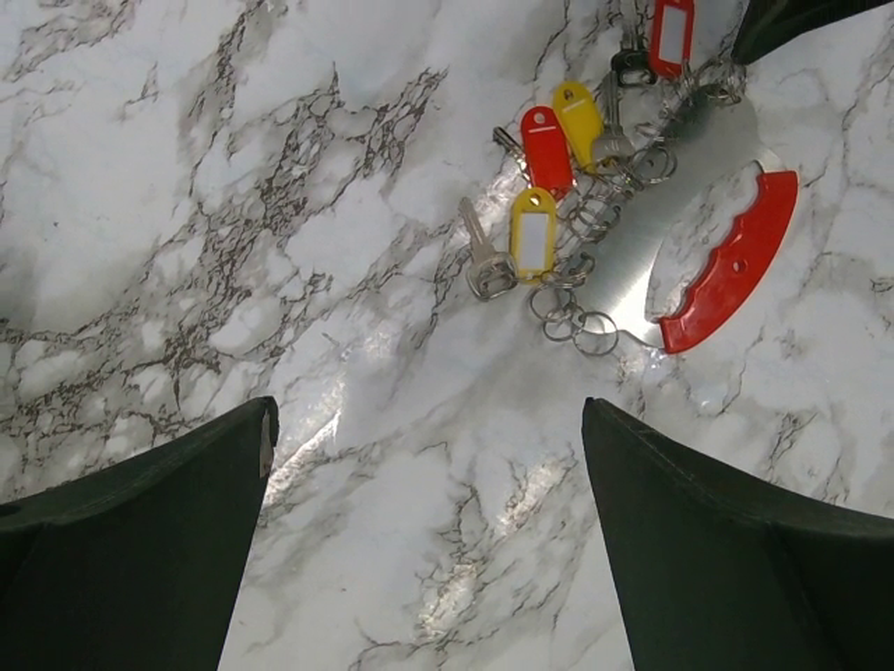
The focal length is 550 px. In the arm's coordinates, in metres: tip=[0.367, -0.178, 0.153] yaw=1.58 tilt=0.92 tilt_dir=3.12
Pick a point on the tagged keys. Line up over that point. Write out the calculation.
Tagged keys: pixel (537, 210)
Where the gripper would land: (428, 391)
Error right in the image ≈ 0.055 m
Error up in the image ≈ 0.093 m
Image right, in the arm's axes = (cos(yaw), sin(yaw)) = (cos(1.58), sin(1.58)) = (-0.009, 1.000)
Image up, in the arm's axes = (-sin(yaw), cos(yaw)) = (-1.000, -0.009)
Move = error right * image right + error up * image up = 0.055 * (-0.009, 1.000) + 0.093 * (-1.000, -0.009) = (-0.093, 0.054) m
Goal = tip + move = (0.367, -0.178) + (-0.093, 0.054) = (0.274, -0.124) m
Distance to move = sqrt((-0.093)^2 + 0.054^2) = 0.108 m
Lined up already (within 0.02 m)? 0.108 >= 0.02, so no
